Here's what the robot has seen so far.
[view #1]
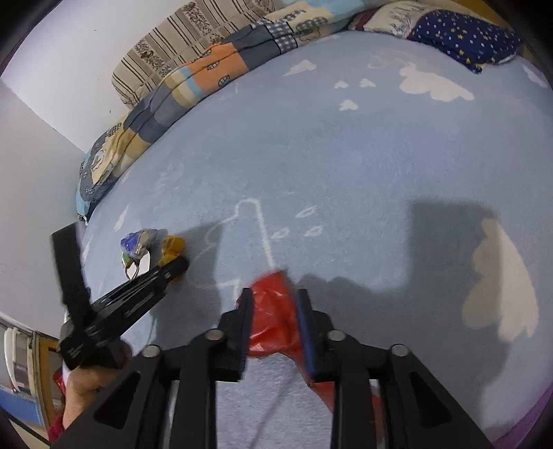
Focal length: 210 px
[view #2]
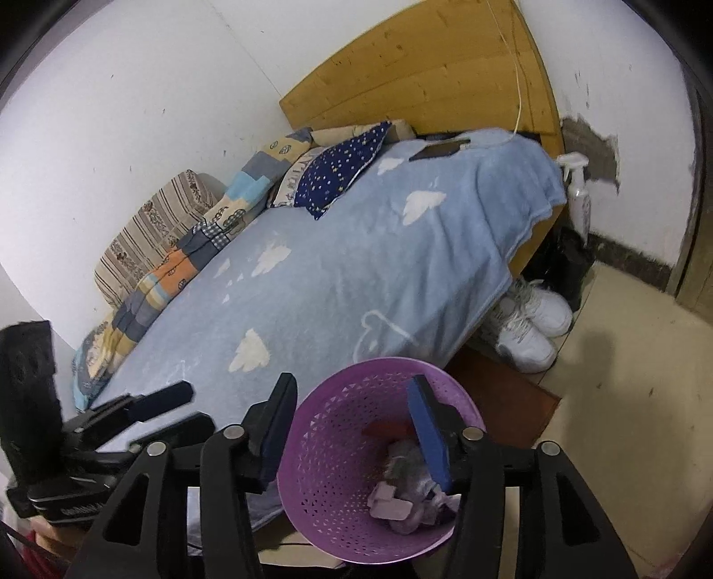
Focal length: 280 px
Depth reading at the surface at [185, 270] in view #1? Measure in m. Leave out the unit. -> 0.233
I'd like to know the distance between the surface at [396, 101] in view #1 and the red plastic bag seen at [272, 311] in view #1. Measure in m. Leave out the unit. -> 0.280
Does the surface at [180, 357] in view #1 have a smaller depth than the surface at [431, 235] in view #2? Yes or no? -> yes
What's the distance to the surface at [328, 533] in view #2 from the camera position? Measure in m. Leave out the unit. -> 0.204
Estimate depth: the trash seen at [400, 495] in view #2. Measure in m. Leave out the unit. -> 0.297
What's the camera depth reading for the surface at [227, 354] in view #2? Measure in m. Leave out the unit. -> 0.448
